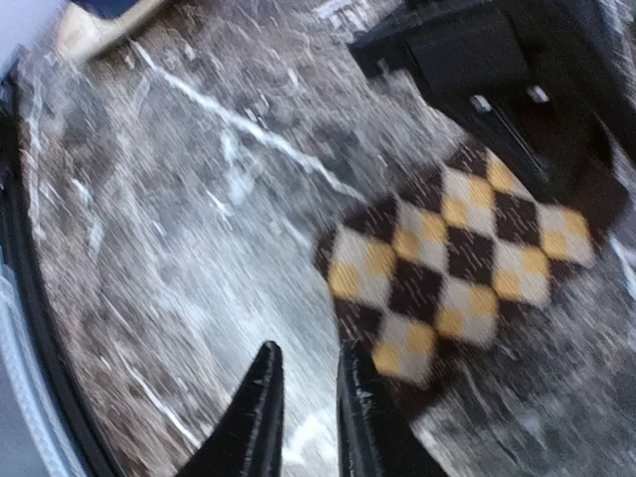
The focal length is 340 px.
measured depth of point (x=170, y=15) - 233 mm.
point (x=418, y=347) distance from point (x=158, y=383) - 152 mm.
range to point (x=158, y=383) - 183 mm.
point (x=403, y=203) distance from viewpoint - 151 mm.
